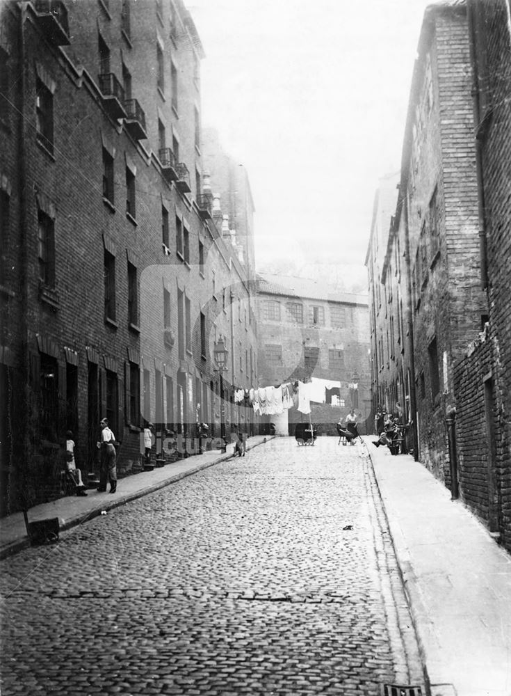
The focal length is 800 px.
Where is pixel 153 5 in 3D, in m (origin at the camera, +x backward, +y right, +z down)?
(-23.66, -3.02, -10.09)

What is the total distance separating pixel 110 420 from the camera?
19.6 m

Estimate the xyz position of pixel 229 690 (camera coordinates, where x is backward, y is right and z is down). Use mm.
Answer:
(-4793, -158, 2049)

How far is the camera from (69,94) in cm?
1691

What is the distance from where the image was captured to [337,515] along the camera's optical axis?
40.8 ft

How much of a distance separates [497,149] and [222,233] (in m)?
35.1

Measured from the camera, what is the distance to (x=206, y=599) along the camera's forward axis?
719cm

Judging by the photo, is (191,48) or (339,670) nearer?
(339,670)

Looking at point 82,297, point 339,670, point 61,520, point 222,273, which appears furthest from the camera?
point 222,273

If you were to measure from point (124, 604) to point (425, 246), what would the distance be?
12153 millimetres

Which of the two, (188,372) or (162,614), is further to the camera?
(188,372)

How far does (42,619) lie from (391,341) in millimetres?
28780

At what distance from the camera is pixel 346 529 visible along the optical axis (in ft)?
36.2

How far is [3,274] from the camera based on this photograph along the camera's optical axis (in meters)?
13.4

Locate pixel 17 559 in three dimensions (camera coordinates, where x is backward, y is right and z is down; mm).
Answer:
(-9430, -2800, 2493)

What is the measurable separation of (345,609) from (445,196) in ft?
27.4

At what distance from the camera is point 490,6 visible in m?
8.67

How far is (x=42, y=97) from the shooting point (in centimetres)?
1577

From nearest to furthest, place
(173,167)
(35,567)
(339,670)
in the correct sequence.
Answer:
(339,670) → (35,567) → (173,167)

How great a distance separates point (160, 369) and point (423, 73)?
40.8 ft

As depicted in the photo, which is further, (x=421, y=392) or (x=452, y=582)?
(x=421, y=392)

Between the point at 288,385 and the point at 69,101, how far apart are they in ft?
96.7

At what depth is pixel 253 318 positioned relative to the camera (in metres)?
53.3
